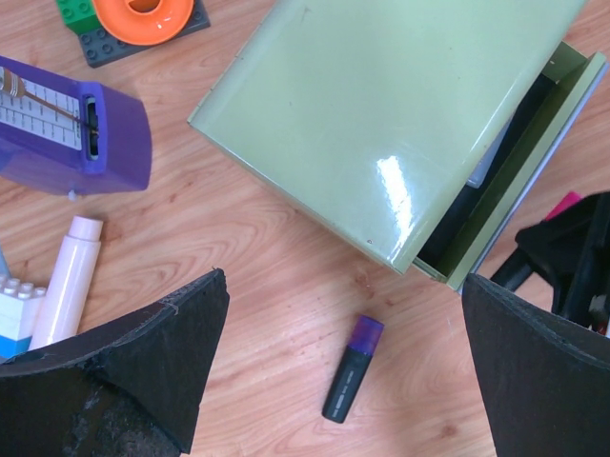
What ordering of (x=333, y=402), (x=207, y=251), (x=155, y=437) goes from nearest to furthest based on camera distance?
(x=155, y=437) < (x=333, y=402) < (x=207, y=251)

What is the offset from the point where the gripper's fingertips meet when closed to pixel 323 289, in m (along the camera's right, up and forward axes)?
(0.005, -0.043, 0.265)

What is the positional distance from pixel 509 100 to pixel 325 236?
8.89 inches

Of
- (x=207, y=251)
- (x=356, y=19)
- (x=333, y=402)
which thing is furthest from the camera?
(x=207, y=251)

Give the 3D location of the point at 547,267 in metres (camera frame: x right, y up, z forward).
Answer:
(0.158, -0.025, 0.253)

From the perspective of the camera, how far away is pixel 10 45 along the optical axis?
0.451 metres

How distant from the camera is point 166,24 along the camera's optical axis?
0.414 meters

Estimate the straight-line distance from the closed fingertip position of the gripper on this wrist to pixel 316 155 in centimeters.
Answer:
9.6

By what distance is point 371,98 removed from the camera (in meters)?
0.225

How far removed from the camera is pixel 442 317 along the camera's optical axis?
402mm

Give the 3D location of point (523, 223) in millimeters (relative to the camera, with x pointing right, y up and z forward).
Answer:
(224, 5, 401)

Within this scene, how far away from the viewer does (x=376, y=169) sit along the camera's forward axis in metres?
0.226

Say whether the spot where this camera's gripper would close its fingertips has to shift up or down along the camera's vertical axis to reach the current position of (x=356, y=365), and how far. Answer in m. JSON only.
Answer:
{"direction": "down", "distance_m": 0.112}

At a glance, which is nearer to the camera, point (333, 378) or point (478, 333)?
point (478, 333)

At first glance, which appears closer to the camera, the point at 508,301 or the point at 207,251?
the point at 508,301

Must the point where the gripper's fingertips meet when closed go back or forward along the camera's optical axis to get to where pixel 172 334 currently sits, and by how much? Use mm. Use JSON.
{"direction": "back", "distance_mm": 43}

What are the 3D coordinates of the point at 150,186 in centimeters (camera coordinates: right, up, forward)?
(-15.5, 4.3, 43.3)

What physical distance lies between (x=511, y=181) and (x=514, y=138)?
0.261ft

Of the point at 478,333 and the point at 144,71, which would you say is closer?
the point at 478,333

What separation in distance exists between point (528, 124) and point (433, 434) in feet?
1.054

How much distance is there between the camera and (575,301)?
0.209 metres

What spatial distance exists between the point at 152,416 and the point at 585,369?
0.295 feet

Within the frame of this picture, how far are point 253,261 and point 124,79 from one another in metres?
0.229

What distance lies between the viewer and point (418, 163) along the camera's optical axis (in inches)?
8.95

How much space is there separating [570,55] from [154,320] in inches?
15.93

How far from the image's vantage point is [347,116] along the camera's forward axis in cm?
22.5

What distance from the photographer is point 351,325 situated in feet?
1.344
